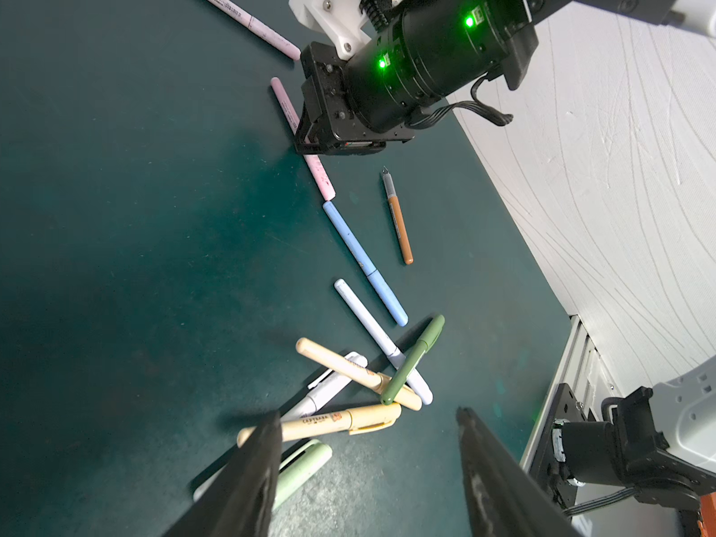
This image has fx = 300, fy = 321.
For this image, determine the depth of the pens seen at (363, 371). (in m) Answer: 0.24 meters
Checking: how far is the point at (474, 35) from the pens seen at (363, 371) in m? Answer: 0.22 meters
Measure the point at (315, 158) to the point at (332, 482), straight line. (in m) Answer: 0.26 meters
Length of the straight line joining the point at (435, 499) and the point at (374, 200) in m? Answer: 0.28 meters
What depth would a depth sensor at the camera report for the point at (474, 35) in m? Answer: 0.16 meters
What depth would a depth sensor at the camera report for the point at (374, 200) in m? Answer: 0.35 meters
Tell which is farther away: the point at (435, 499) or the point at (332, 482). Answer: the point at (435, 499)
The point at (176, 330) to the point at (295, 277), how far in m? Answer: 0.09 meters
